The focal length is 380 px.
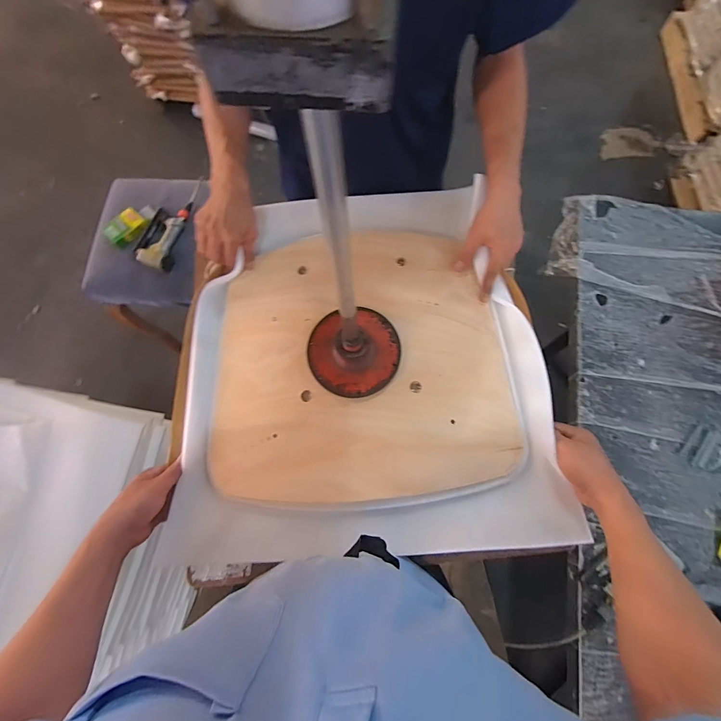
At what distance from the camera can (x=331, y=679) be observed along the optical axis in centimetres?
22.8

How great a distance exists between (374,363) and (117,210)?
1.149m

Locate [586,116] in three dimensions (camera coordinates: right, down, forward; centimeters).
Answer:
(121.5, -131.4, 202.0)

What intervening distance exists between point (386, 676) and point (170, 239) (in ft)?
4.090

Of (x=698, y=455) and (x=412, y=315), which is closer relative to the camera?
(x=412, y=315)

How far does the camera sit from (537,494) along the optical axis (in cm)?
53.7

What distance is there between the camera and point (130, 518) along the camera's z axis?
503mm

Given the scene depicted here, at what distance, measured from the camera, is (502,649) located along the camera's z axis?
3.841 feet

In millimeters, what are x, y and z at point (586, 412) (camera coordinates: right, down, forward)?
(569, 131, 943)

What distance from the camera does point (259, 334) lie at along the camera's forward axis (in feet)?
2.017

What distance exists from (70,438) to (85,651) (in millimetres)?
573

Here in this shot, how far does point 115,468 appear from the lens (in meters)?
0.851

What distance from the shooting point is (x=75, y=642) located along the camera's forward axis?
41.2 cm

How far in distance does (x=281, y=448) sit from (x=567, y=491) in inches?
16.07

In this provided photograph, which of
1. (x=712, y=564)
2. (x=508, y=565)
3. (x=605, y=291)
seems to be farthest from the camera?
(x=508, y=565)

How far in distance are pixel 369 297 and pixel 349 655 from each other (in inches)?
18.24

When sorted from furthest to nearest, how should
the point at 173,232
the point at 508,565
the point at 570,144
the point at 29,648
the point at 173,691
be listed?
the point at 570,144 → the point at 508,565 → the point at 173,232 → the point at 29,648 → the point at 173,691

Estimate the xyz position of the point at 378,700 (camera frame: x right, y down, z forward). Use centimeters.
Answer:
(1.0, 19.0, 21.0)

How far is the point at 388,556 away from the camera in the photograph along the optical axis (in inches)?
17.90

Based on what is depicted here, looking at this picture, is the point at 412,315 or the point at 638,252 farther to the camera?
the point at 638,252

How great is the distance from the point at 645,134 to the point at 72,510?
2.944 metres

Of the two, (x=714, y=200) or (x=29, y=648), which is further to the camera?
(x=714, y=200)

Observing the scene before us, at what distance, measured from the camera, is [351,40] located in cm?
13.1
